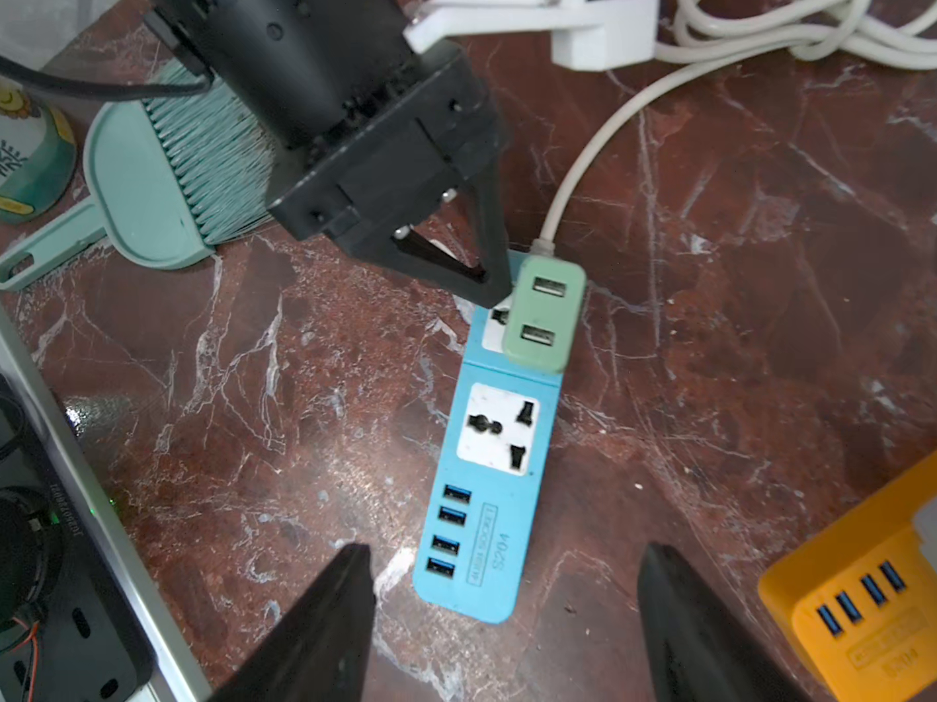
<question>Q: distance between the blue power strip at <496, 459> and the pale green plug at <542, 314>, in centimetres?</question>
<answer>7.7 cm</answer>
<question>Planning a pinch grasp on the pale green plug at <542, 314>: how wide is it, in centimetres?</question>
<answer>2.6 cm</answer>
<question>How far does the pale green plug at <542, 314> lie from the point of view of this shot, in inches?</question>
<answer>6.7 in</answer>
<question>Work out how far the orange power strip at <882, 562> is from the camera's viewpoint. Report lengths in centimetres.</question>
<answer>18.7 cm</answer>
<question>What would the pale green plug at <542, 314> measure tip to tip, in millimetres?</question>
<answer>40 mm</answer>
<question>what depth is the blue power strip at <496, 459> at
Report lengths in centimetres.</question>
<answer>20.9 cm</answer>
